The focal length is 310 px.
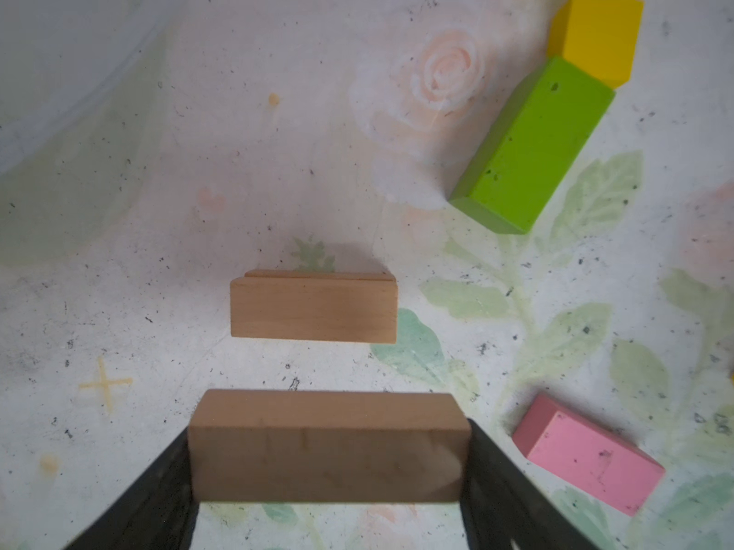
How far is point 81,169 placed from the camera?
14.9 centimetres

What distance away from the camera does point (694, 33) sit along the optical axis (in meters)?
0.159

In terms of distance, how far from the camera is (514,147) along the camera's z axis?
13.1cm

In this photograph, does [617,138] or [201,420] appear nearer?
[201,420]

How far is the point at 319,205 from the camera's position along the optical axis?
0.159 meters

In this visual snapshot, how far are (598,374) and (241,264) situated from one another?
0.641 feet

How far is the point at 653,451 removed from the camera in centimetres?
18.6

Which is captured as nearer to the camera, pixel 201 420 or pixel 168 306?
pixel 201 420

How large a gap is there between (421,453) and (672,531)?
0.201 metres

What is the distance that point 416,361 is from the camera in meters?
0.173

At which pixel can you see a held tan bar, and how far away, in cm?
[329, 448], 8.2 cm

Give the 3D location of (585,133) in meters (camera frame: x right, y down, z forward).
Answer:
(0.086, -0.053, 0.133)

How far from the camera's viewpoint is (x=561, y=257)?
0.555ft

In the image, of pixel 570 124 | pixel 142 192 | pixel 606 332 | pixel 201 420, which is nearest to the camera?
pixel 201 420

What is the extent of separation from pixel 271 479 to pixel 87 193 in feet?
0.567

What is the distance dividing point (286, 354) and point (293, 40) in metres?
0.152

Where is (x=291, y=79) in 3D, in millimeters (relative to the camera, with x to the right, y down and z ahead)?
(-39, -93, 150)

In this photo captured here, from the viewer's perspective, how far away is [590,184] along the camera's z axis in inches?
6.50
